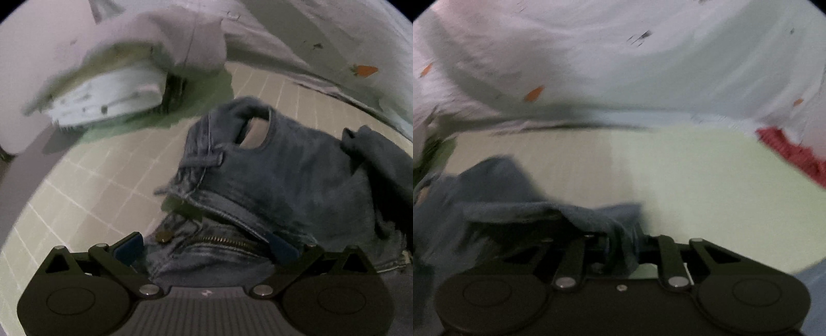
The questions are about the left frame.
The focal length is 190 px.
Which is at a greater distance from the camera, the spot at pixel (170, 107) or the checked bed sheet located at (85, 186)?
the spot at pixel (170, 107)

Is it the case that the spot at pixel (260, 201) is closer to the camera than the spot at pixel (271, 61)?
yes

Please report the distance between the lens and the spot at pixel (251, 49). Answer in mm.
361 mm

what's the real distance the spot at pixel (170, 107) to the checked bed sheet located at (85, 186)
Answer in mm.
176 mm

The spot at pixel (181, 310) and the spot at pixel (99, 118): which of them is farther from the lens?
the spot at pixel (99, 118)

How far is the spot at pixel (260, 201) away from the spot at pixel (251, 49) (mm)?
396 mm

distance from camera to the spot at pixel (302, 109) (mm)?
301 mm

